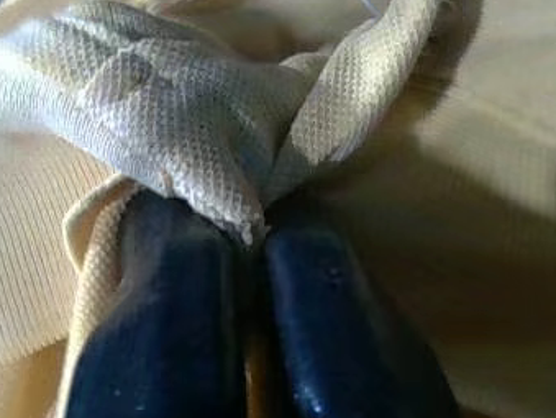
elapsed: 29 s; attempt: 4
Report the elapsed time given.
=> The elapsed time is 29 s.
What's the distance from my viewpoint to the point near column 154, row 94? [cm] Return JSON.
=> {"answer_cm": 8.3}
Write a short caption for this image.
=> Gripper fingers at bunched pale fabric
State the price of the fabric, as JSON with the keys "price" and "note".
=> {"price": null, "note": "The price can't be told from the photo."}
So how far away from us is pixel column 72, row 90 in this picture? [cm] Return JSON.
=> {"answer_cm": 8.6}
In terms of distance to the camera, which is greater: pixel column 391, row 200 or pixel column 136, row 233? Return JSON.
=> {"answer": "pixel column 391, row 200"}
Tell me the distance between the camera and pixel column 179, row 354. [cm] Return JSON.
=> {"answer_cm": 6.1}
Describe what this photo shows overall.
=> Two dark blue, shiny gripper fingers reach up from the bottom of the view and meet a bunched, pale textured fabric. More cream or yellowish ribbed fabric lies around and behind it. The light is uneven, with a deep shadow on the right.
